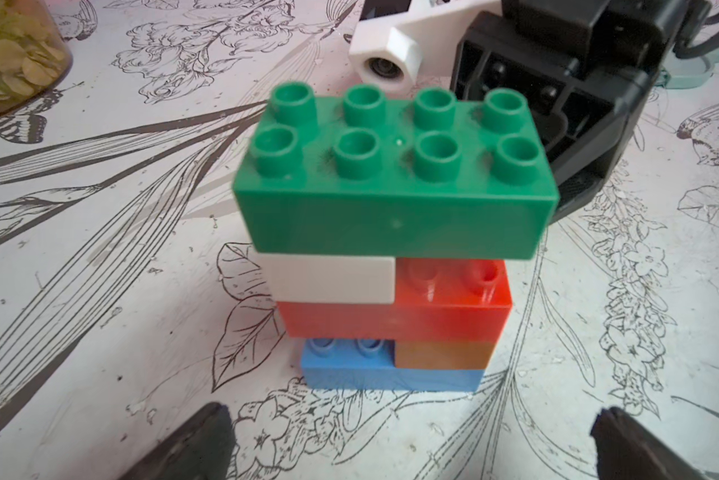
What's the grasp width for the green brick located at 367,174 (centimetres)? 3.4 cm
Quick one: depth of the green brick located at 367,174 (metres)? 0.074 m
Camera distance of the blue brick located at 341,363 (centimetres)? 12.5 cm
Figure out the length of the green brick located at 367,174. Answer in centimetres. 6.2 cm
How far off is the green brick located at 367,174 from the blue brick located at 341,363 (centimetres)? 7.6 cm
